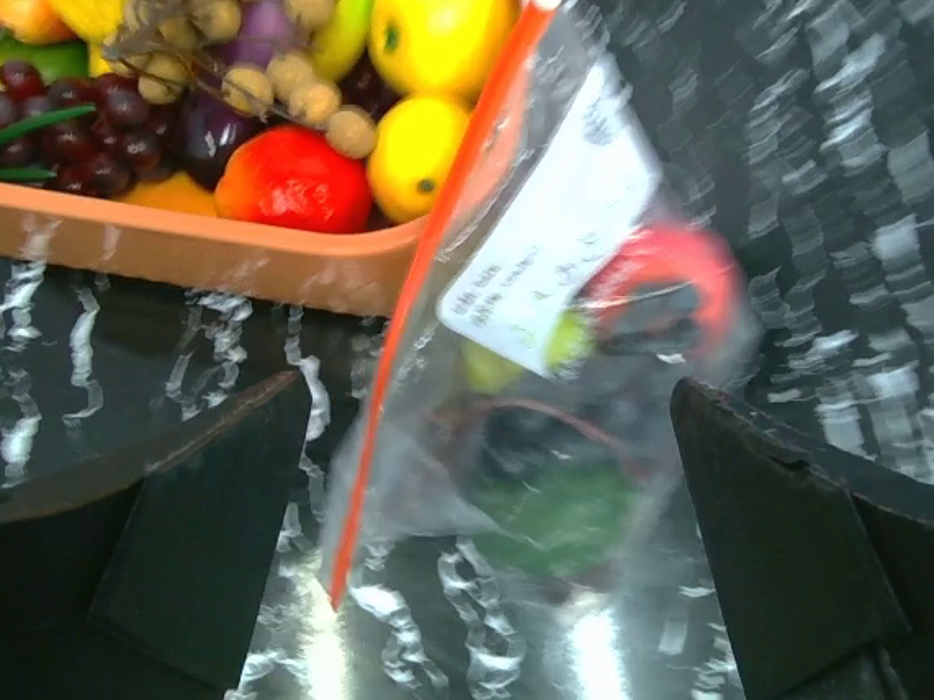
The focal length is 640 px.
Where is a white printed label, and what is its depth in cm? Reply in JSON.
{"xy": [578, 208], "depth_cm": 27.5}
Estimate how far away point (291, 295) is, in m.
0.369
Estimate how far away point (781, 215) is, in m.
0.468
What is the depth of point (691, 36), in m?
0.512
